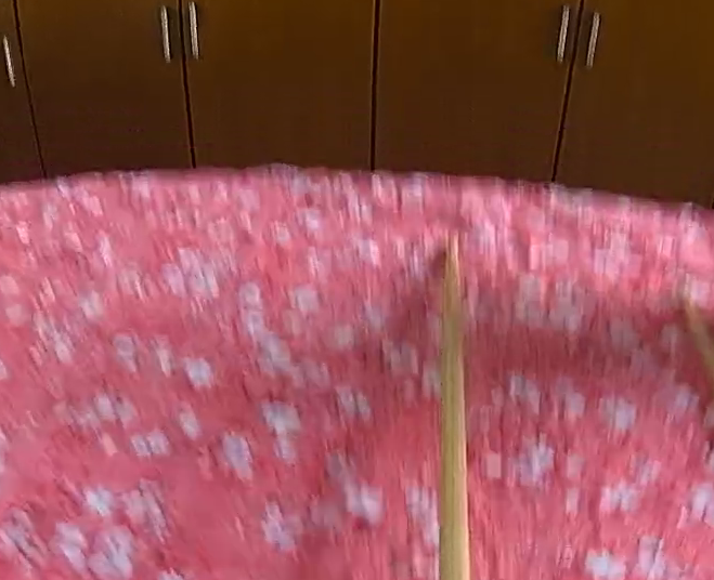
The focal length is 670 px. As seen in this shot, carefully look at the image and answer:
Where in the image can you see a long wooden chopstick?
(453, 455)

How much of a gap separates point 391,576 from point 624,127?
1313mm

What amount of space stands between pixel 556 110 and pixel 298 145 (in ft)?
1.72

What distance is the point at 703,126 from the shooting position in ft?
4.10

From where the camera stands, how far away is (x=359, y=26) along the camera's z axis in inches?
48.07

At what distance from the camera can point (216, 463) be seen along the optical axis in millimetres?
191

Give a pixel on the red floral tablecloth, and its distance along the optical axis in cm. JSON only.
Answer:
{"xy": [22, 530], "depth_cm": 17.0}

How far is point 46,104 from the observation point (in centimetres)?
132.6

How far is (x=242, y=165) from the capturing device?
55.40 inches

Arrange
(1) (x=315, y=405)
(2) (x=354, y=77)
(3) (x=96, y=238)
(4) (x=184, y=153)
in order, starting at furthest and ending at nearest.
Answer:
(4) (x=184, y=153)
(2) (x=354, y=77)
(3) (x=96, y=238)
(1) (x=315, y=405)

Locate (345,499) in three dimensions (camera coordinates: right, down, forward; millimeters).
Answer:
(-4, 58, 179)

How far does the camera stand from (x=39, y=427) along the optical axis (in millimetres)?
205

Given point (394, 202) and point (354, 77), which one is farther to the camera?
point (354, 77)

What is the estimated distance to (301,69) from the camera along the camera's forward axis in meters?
1.28

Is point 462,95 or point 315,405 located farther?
point 462,95

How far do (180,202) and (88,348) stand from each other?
0.373ft

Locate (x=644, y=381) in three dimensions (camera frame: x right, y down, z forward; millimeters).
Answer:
(101, 30, 219)

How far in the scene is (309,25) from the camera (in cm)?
122.4

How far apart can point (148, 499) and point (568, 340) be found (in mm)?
157
